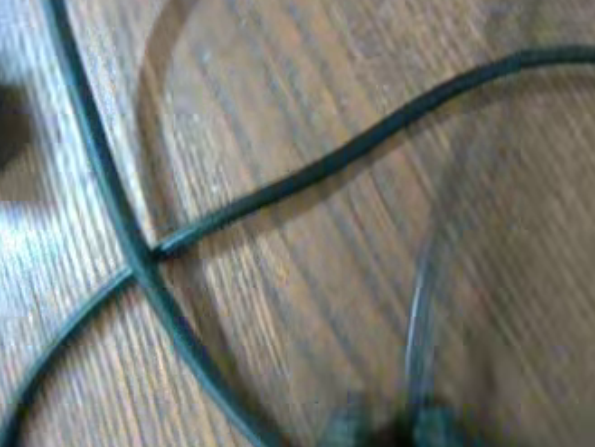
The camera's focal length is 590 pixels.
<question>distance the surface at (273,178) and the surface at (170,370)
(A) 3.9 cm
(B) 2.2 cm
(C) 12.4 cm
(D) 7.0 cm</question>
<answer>(A)</answer>
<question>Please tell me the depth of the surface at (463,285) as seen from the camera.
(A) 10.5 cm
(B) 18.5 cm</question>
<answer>(A)</answer>
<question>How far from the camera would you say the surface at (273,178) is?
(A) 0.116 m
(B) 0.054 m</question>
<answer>(A)</answer>
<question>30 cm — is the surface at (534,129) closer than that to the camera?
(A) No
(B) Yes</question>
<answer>(B)</answer>
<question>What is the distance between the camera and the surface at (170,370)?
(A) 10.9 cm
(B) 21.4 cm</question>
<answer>(A)</answer>
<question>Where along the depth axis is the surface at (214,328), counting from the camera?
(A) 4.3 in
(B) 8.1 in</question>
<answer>(A)</answer>
